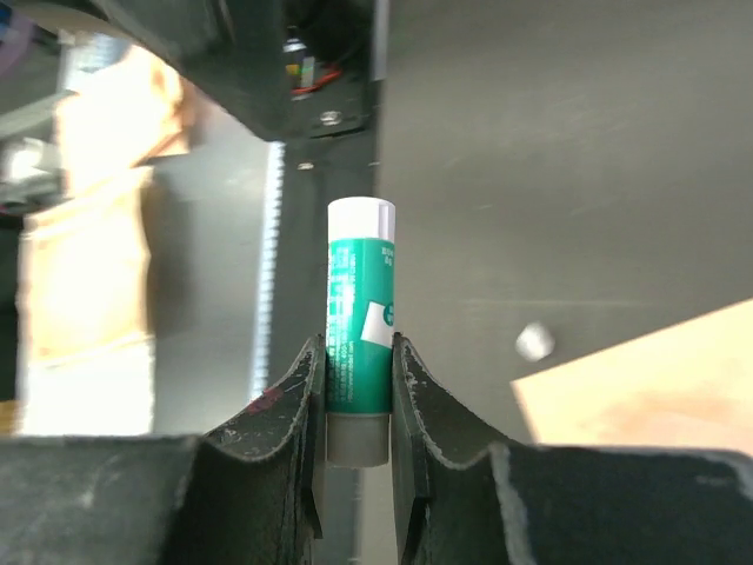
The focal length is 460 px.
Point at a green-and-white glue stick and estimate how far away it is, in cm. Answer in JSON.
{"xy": [361, 223], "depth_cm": 12.6}
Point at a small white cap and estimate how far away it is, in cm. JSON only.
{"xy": [357, 438], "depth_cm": 11.9}
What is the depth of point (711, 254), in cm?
29.2
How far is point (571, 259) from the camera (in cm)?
33.4
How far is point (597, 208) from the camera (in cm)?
32.9
